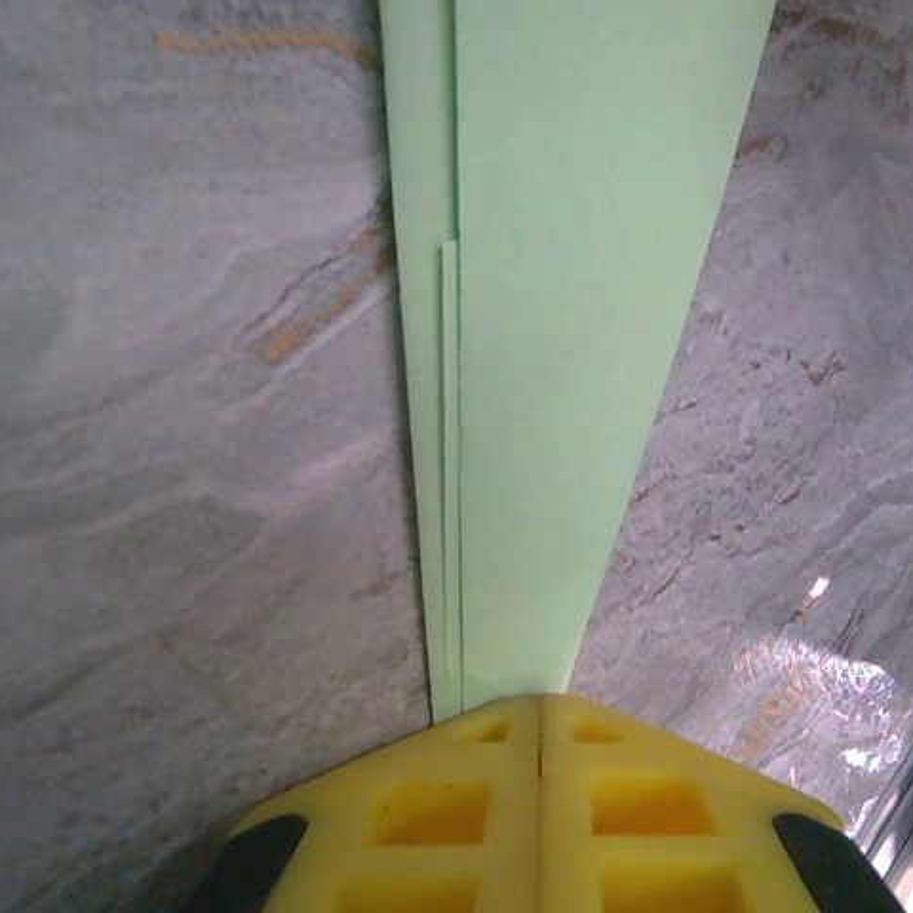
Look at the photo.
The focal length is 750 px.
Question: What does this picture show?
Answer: It shows a yellow gripper at the end of pale green, paper-like strips on a grey stone-patterned surface.

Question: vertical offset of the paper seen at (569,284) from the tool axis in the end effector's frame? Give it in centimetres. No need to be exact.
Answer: Up 5 centimeters

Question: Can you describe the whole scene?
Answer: Pale green strips that look like paper lie on a grey, stone-patterned surface with rusty orange streaks. Yellow gripper fingers with square hollows and dark pads at their sides reach in from the bottom. Bright light reflects off the surface at the lower right.

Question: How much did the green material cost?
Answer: I can't tell its cost from the photo.

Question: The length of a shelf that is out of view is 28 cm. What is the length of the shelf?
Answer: The shelf is 28 cm long.

